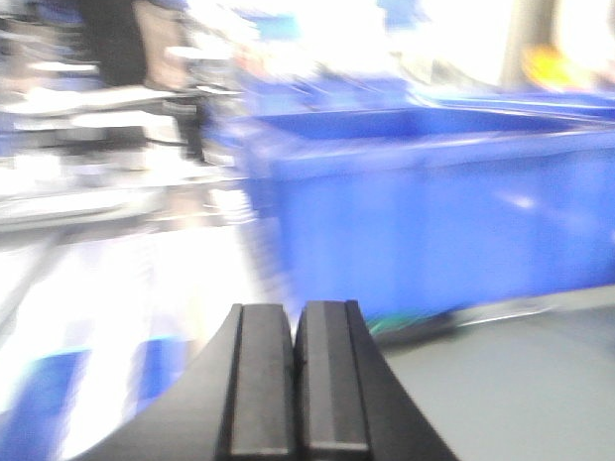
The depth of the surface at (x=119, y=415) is 329 millimetres.
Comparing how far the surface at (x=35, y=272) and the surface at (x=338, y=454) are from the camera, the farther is the surface at (x=35, y=272).
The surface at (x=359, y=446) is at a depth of 71 millimetres.
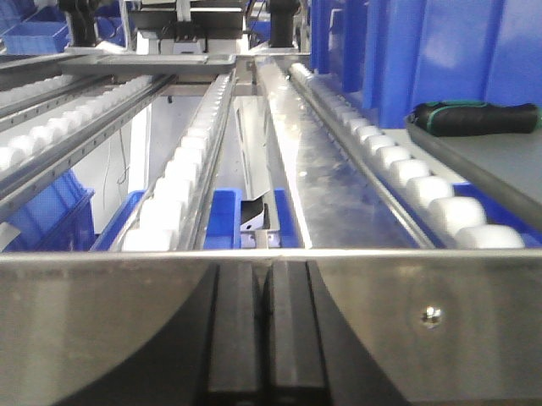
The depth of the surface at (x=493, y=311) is 148 millimetres.
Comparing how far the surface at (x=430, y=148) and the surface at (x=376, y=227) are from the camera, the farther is the surface at (x=430, y=148).
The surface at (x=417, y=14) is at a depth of 347 millimetres.
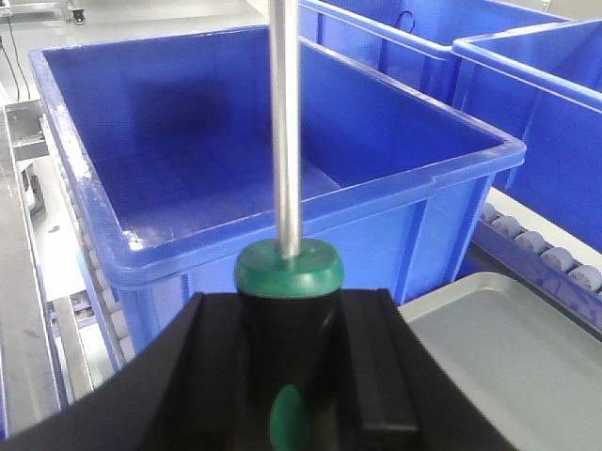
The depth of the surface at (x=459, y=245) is 444 millimetres.
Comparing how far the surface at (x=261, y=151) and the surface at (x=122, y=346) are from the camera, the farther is the surface at (x=261, y=151).
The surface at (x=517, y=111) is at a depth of 573 millimetres.
